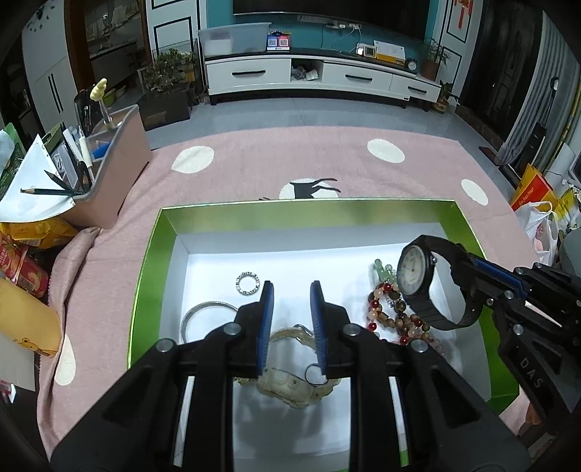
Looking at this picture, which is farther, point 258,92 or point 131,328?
point 258,92

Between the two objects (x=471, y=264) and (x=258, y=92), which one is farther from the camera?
(x=258, y=92)

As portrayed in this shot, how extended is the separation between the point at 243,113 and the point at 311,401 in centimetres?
156.4

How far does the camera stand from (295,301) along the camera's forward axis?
193 millimetres

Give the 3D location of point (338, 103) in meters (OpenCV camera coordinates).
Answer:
(0.379, -0.993, 1.516)

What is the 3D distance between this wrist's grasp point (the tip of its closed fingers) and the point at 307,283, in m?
0.08

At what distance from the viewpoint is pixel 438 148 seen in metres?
0.39

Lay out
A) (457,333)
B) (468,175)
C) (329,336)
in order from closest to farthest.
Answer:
(329,336)
(457,333)
(468,175)

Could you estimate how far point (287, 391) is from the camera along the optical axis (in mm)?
115

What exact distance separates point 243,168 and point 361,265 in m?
0.20

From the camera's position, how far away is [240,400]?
0.14m

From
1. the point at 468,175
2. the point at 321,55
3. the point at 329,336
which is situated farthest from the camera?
the point at 321,55

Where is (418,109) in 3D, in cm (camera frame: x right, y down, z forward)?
(127.6, -120.9, 171.5)

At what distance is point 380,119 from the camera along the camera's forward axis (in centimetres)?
142.0

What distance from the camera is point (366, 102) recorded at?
1.60 meters

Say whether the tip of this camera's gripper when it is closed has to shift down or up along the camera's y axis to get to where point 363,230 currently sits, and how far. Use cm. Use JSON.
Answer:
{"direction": "up", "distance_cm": 3.5}

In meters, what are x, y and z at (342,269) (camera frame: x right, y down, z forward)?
(0.051, 0.038, 0.213)

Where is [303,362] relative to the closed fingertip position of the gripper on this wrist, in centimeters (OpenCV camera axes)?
(1.0, 7.3, 2.9)

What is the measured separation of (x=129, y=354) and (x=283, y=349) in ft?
0.39

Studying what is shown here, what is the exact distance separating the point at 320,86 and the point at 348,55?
1.279 ft

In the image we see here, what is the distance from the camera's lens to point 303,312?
0.19 m

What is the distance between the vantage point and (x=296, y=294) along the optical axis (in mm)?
196

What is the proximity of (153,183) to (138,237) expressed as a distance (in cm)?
9.9

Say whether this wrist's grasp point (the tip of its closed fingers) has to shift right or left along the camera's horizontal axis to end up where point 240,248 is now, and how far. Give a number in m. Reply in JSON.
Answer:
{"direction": "left", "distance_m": 0.048}

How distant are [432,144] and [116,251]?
59.0 cm

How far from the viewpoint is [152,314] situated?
12.9 cm

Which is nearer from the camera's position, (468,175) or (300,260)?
(300,260)
